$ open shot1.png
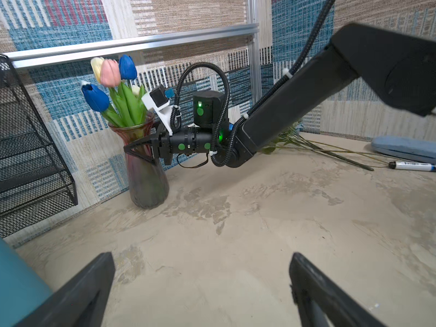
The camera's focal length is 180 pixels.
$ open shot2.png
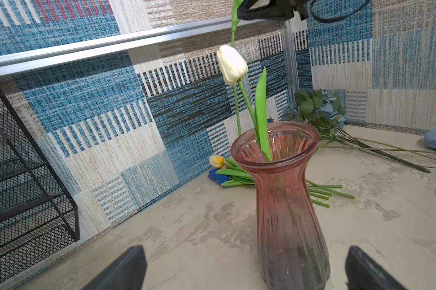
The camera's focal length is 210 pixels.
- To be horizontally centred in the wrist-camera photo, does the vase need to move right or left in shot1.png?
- right
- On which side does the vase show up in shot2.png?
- right
